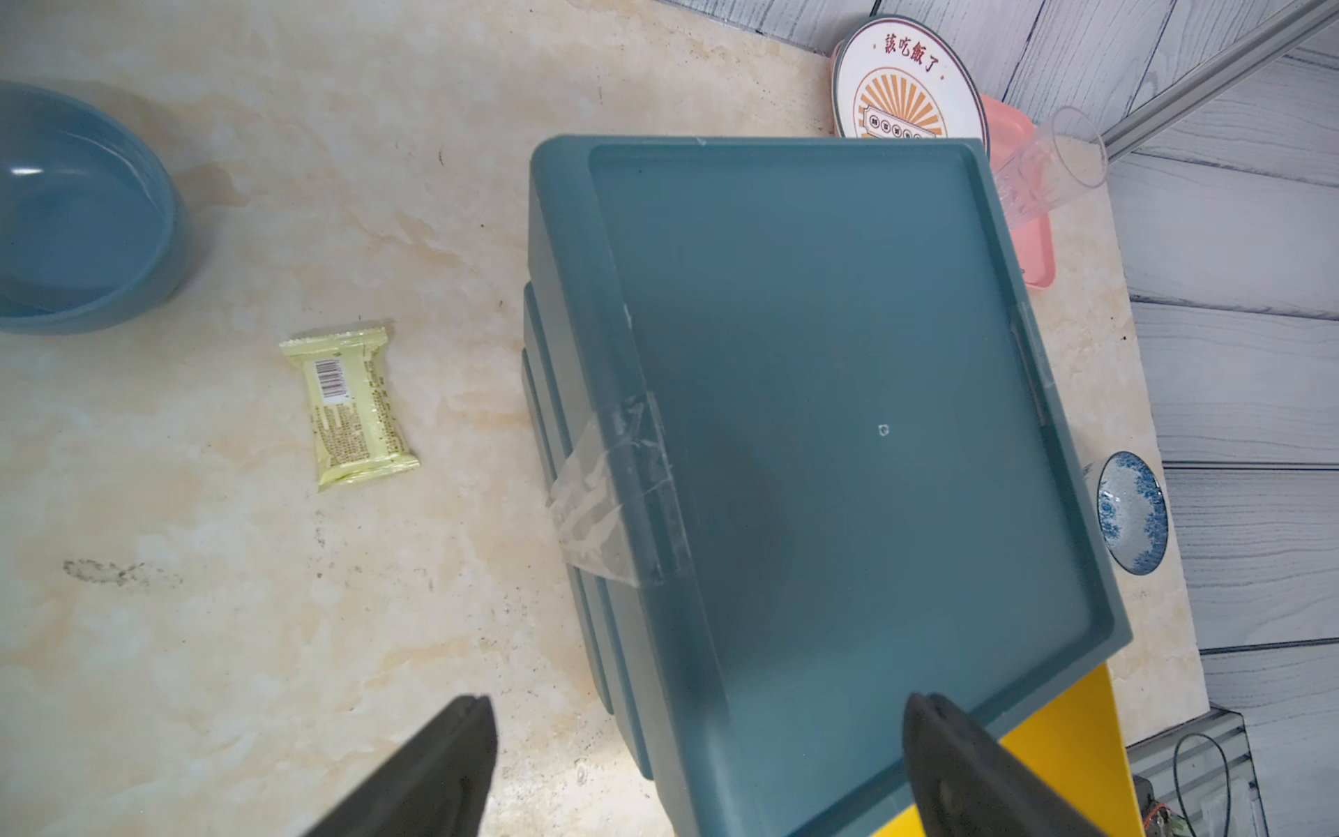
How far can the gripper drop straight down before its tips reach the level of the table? About 247 mm.
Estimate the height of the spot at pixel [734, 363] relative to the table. About 220 mm.
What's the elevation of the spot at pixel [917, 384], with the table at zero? About 220 mm.
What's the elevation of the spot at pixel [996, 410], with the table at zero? About 219 mm.
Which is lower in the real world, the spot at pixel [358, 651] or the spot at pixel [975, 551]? The spot at pixel [358, 651].
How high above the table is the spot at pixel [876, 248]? About 221 mm.
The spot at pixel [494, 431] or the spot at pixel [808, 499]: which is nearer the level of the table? The spot at pixel [494, 431].
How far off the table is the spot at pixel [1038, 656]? About 217 mm.
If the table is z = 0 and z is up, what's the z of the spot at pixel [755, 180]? About 221 mm.
